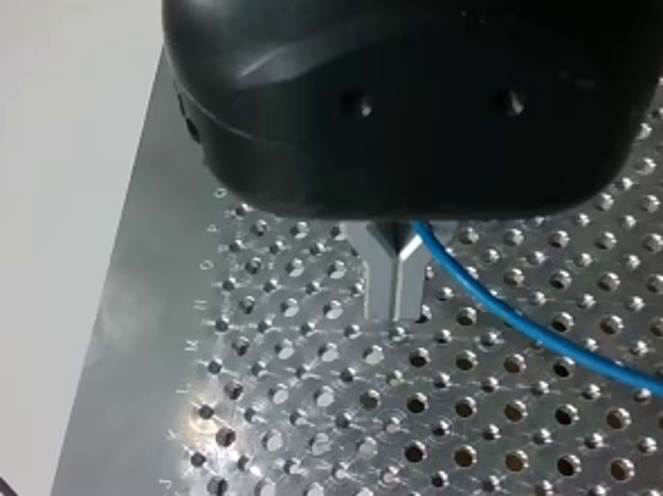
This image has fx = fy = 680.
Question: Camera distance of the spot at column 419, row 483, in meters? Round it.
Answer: 0.28 meters

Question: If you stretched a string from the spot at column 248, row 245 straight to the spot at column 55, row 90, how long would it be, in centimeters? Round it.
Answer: 16 centimeters

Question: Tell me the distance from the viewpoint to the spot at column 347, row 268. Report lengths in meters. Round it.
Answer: 0.32 meters

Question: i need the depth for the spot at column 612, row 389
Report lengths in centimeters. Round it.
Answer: 28 centimeters

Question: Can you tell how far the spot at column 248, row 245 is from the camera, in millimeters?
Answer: 332 millimeters

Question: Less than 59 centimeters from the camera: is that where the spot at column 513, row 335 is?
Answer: yes

